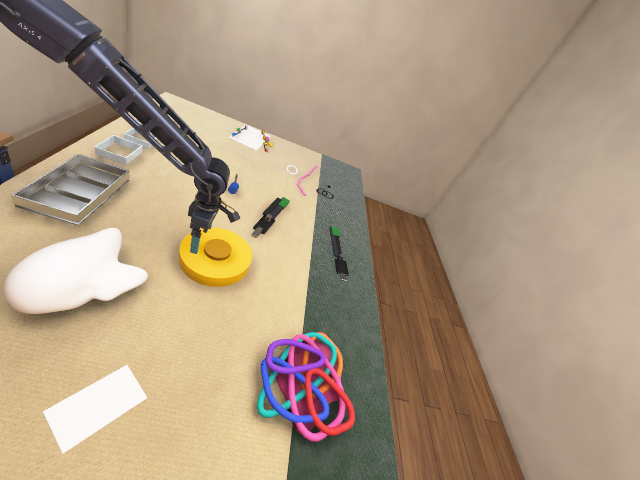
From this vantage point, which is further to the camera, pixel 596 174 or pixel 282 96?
pixel 282 96

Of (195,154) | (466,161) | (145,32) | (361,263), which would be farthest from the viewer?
(466,161)

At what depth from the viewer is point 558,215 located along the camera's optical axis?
2010 mm

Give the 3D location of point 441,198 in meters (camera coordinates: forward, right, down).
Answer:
(3.449, 1.411, -0.482)

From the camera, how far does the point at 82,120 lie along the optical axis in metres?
2.342

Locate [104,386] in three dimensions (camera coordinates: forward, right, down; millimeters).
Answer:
(678, -492, 335)

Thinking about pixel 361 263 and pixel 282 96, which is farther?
pixel 282 96

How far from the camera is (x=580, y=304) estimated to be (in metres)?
1.708

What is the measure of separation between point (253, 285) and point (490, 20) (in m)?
2.846

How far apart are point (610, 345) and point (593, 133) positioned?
1.359m

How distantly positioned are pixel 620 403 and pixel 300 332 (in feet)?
5.319

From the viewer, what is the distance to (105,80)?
587 millimetres

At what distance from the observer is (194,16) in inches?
97.23

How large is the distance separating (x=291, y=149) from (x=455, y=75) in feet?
5.879

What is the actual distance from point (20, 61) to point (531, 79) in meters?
3.756

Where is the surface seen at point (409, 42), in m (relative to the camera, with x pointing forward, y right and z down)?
(2.509, 0.756, -1.669)

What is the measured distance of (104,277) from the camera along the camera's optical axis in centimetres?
77.8

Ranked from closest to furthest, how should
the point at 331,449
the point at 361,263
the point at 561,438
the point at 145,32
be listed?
the point at 331,449 < the point at 361,263 < the point at 561,438 < the point at 145,32

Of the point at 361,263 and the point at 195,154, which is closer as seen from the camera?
the point at 195,154

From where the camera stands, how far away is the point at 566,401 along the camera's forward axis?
1620mm

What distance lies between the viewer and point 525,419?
1.791m

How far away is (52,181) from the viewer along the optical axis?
3.401 feet

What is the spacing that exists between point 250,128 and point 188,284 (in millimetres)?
1311
